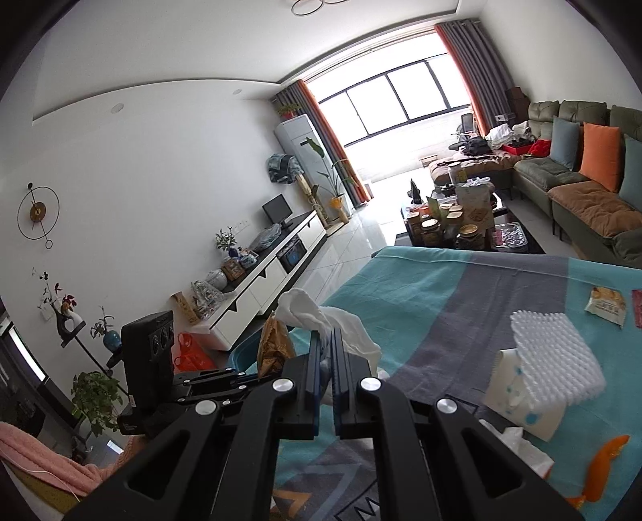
What's nearer the camera in this picture, the worktop at (421, 289) or the white tissue at (321, 317)?
the white tissue
From where this photo was taken, how far away is the spot at pixel (452, 295), in meters?
around 0.32 meters
Estimate the distance between the camera and the spot at pixel (322, 185). [meters]
around 3.34 meters
From where the camera sits, does the spot at pixel (281, 225) lie nearer than the spot at pixel (334, 212)? Yes or no?
yes
between the spot at pixel (326, 225) and the spot at pixel (118, 193) which is further from camera
the spot at pixel (326, 225)
Estimate depth: the spot at pixel (437, 346). [meters]
around 0.27 meters
